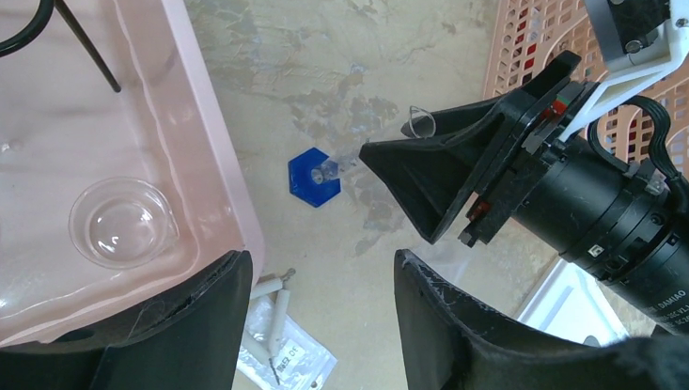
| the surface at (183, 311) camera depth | 9 centimetres |
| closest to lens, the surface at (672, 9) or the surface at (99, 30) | The surface at (672, 9) |
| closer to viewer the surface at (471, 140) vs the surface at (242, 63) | The surface at (471, 140) |
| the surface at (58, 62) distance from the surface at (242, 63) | 14 centimetres |
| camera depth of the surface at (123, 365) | 6 centimetres |
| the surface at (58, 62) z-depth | 30 centimetres |
